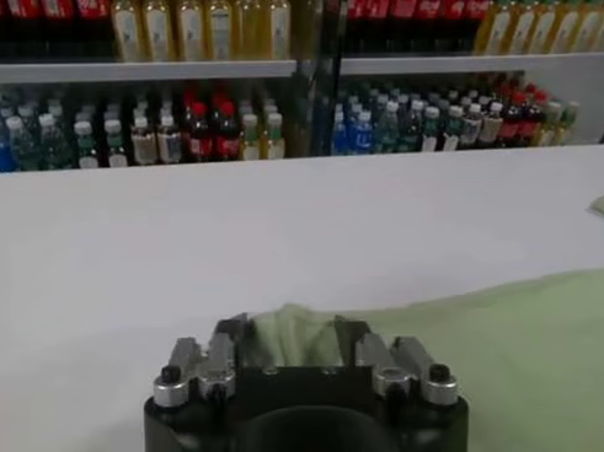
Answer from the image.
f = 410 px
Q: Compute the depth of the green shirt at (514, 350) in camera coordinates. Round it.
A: Estimated at 25 cm.
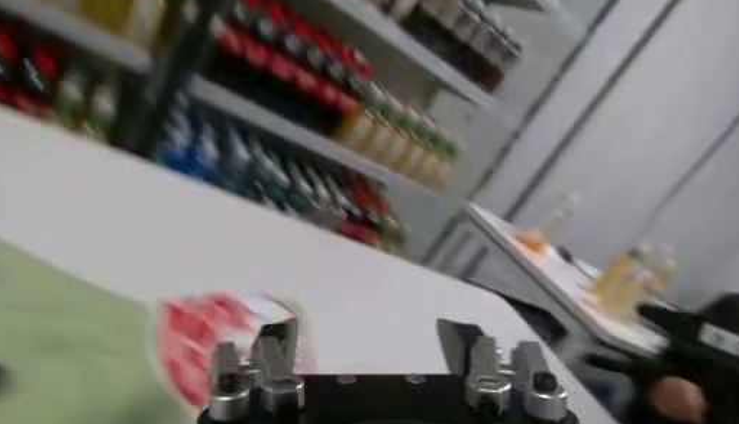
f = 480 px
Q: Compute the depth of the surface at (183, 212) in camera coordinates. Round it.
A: Estimated at 43 cm.
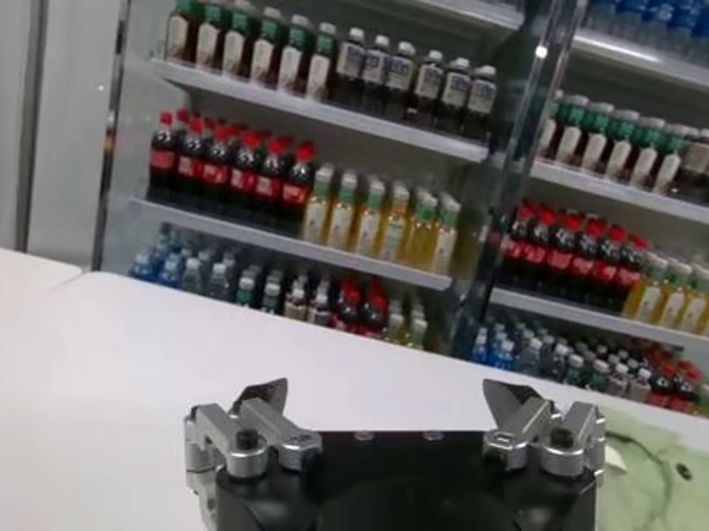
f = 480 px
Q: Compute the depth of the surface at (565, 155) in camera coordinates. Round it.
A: Estimated at 131 cm.
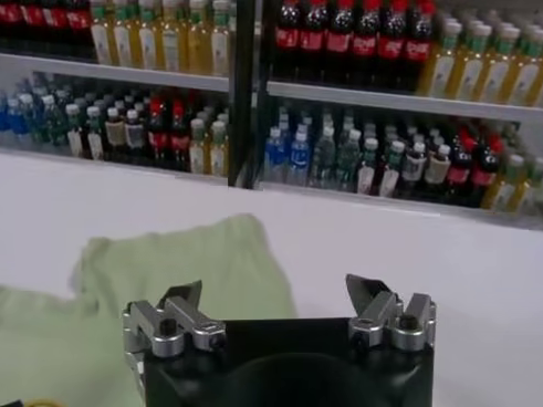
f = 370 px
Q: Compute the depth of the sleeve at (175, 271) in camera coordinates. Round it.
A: Estimated at 32 cm.
